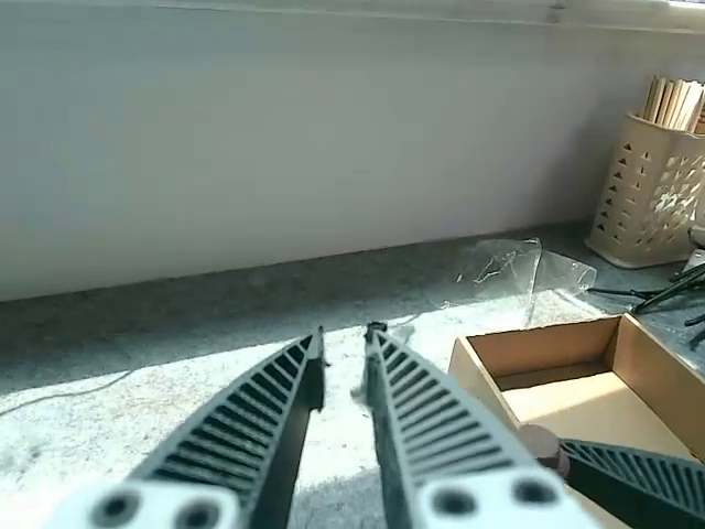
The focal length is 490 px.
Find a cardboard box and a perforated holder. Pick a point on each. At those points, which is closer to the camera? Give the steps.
Cardboard box: pixel (598, 380), depth ≈ 39.9 cm
Perforated holder: pixel (647, 204), depth ≈ 52.7 cm
Depths: 39.9 < 52.7
Closer to the camera: cardboard box
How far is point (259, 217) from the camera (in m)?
0.486
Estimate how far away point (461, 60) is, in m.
0.478
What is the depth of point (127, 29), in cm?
36.5
